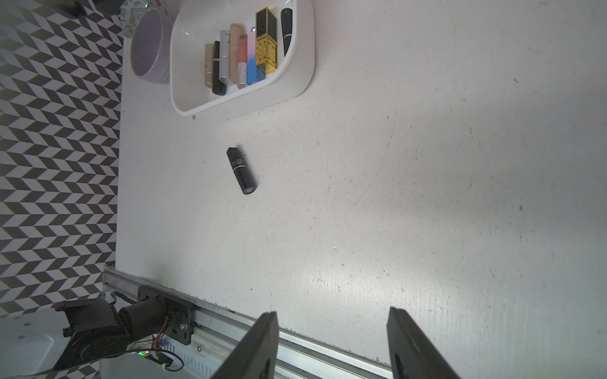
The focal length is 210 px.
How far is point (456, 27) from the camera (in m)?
0.214
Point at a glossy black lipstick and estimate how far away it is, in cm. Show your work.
Pixel: (241, 171)
Opposite edges: (230, 147), (251, 193)
Span in the image = sqrt((251 - 230)^2 + (193 - 147)^2) = 51 px
Actual span: about 7.4 cm
Depth = focal length * actual span / span in the image = 210 * 7.4 / 51 = 30.5 cm
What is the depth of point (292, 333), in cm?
28.9
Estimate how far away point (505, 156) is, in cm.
19.4
